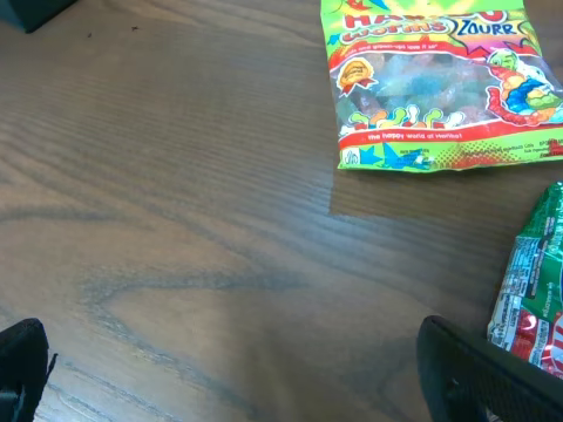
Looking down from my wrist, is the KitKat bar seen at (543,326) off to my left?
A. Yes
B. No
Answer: B. No
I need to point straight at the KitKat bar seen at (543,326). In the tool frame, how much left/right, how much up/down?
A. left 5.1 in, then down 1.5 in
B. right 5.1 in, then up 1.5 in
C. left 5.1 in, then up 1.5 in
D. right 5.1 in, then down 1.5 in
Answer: D. right 5.1 in, then down 1.5 in
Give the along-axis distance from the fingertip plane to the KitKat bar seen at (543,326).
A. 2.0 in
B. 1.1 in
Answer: A. 2.0 in
